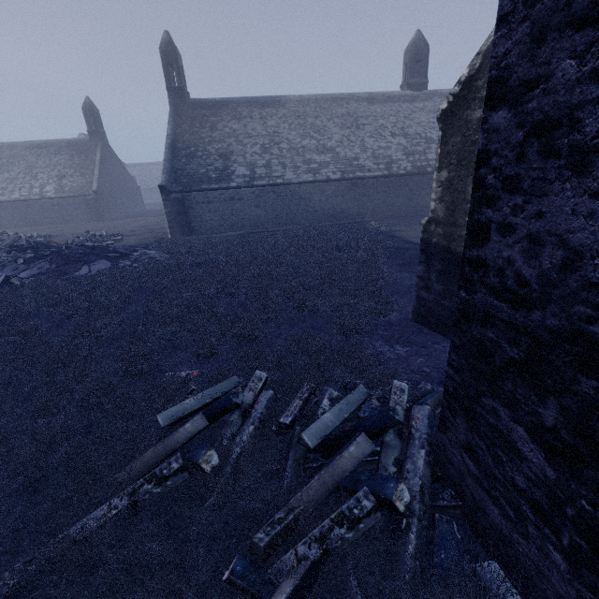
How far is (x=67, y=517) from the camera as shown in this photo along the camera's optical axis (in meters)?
2.81

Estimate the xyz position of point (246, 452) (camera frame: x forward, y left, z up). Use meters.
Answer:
(3.41, 0.60, -1.74)

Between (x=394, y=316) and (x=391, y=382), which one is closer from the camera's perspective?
(x=391, y=382)

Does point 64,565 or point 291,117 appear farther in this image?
point 291,117

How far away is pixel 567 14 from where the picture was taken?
1.49 metres

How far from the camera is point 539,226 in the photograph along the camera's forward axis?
5.82 ft

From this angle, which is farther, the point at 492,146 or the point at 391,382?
the point at 391,382

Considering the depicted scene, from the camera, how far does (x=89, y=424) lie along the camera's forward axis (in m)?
4.07

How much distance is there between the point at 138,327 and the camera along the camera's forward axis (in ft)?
21.5

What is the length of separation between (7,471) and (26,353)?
3.21m

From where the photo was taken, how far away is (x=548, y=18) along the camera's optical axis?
1.58m

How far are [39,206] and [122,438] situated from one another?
132 feet

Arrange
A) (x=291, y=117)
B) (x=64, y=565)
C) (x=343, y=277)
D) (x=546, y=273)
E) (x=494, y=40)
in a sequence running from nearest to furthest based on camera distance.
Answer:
(x=546, y=273) < (x=494, y=40) < (x=64, y=565) < (x=343, y=277) < (x=291, y=117)

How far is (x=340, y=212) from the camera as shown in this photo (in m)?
21.2

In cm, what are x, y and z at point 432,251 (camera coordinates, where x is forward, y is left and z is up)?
(588, -262, 95)

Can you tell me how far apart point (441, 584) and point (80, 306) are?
9.36 meters

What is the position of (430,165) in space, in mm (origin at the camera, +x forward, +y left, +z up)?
(21141, -9216, 9480)

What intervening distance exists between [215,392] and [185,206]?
59.2ft

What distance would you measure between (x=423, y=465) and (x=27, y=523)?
162 inches

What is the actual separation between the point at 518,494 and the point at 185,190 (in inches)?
819

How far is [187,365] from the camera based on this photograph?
5.77 m

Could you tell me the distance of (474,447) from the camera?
263 centimetres

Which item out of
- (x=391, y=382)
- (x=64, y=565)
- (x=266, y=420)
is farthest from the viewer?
(x=391, y=382)
